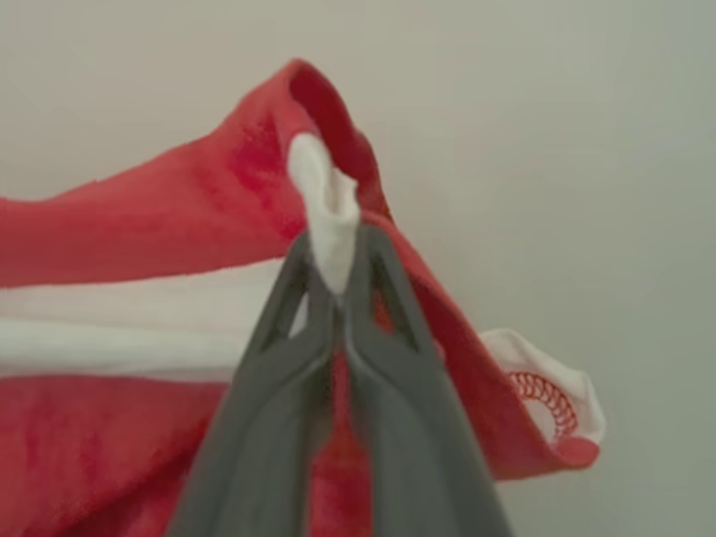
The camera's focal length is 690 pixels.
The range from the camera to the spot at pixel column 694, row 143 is 22 centimeters.
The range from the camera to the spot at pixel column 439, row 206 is 24 centimeters.
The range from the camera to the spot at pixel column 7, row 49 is 23 centimeters.
